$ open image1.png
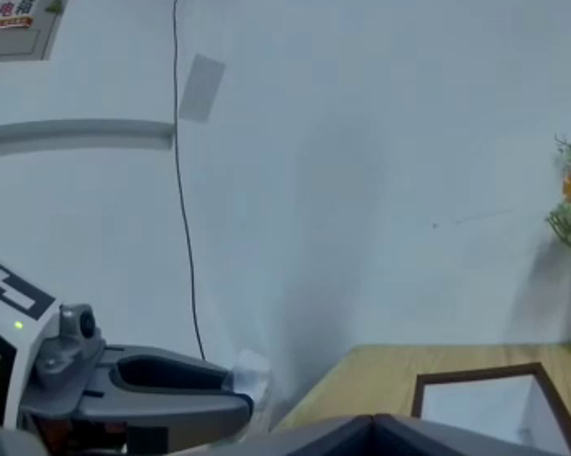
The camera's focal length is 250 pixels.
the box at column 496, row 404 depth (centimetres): 13.3
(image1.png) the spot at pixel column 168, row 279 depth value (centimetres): 77.4
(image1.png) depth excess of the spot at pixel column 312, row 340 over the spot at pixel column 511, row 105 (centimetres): 31.5
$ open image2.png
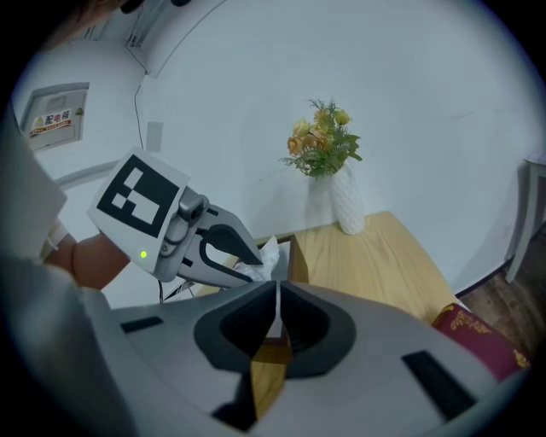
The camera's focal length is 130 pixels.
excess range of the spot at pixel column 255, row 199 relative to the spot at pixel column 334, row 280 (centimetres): 27.2
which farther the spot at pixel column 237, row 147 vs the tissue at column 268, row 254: spot at pixel column 237, row 147
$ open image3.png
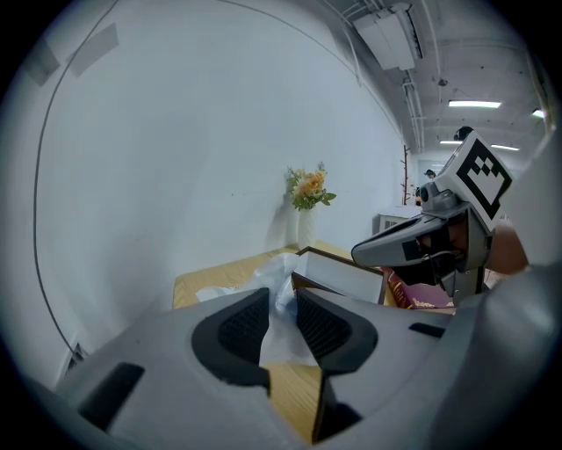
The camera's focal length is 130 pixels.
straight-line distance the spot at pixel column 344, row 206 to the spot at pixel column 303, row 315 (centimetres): 81.2
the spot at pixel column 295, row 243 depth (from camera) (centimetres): 57.5
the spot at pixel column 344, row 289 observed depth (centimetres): 28.2
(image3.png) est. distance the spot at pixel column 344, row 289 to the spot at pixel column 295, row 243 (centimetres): 31.5
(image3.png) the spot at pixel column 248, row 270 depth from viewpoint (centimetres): 39.2
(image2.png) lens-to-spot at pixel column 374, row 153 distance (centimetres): 29.2
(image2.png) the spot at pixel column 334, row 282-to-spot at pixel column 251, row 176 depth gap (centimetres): 24.7
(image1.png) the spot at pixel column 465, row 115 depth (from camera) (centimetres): 32.2
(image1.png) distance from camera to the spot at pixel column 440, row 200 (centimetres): 35.7
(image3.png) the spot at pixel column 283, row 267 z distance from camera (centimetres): 11.7
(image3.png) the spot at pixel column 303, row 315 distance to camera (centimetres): 9.4
